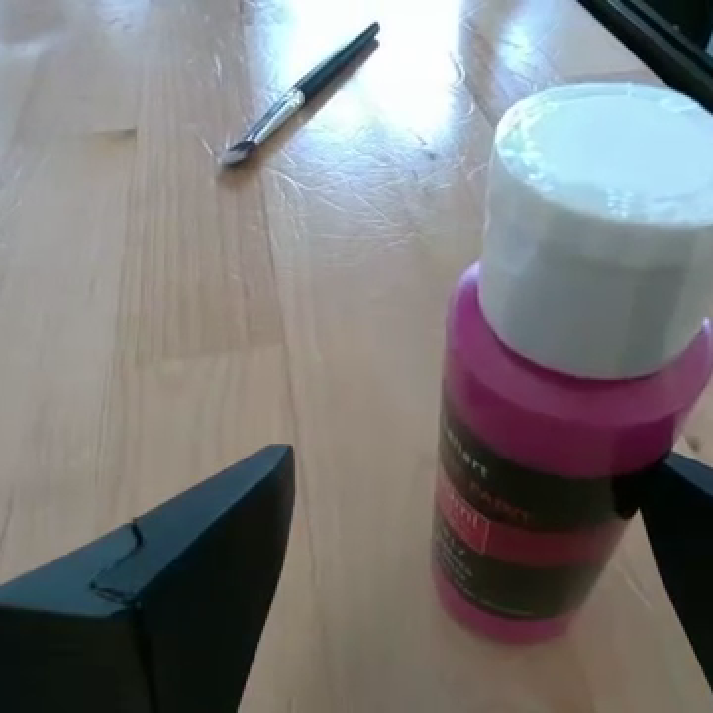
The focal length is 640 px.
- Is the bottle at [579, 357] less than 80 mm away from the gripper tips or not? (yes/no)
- yes
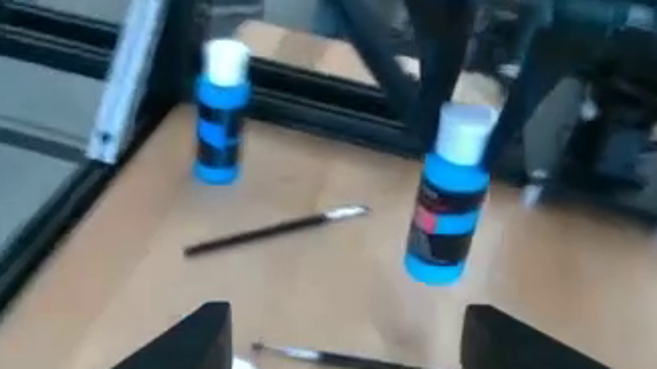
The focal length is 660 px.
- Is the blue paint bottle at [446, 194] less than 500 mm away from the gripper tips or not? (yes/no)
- yes
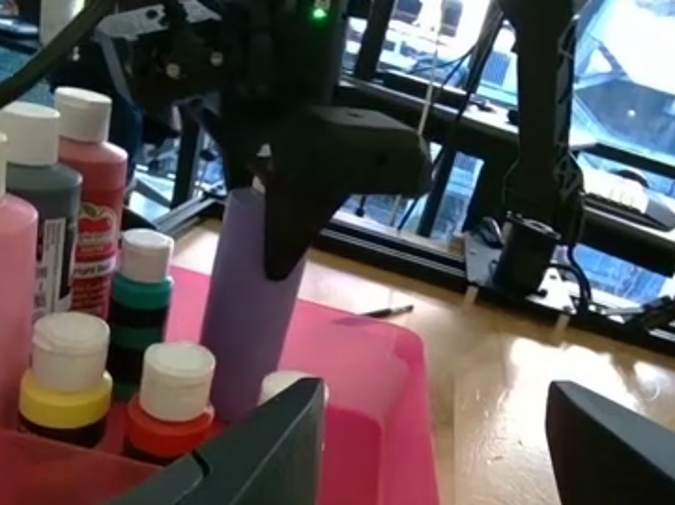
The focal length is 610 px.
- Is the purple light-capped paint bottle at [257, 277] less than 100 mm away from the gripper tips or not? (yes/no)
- no
